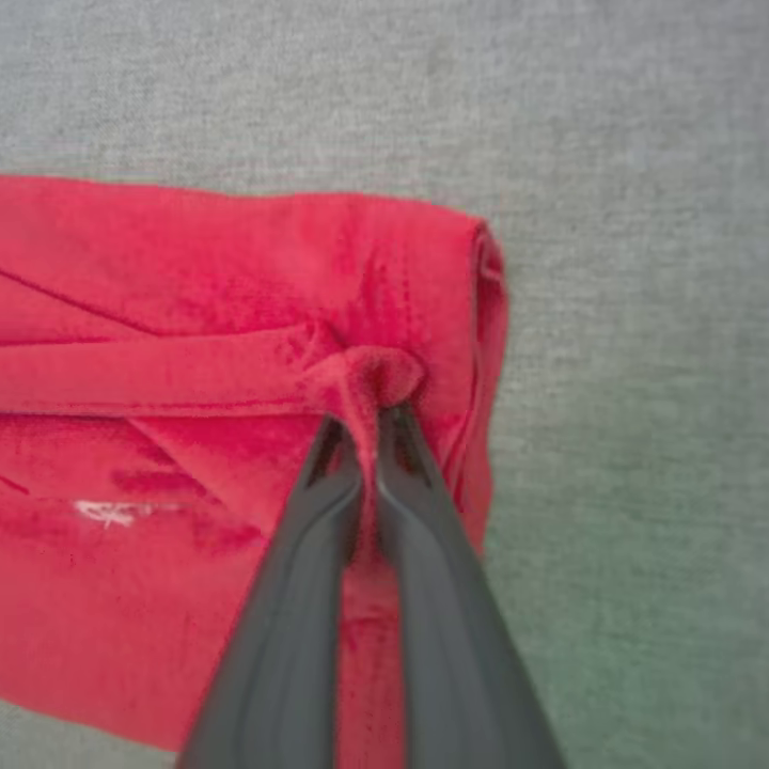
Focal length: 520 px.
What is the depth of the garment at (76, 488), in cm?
13.0
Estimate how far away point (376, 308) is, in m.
0.102
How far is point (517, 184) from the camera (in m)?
0.107
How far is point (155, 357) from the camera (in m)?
0.114
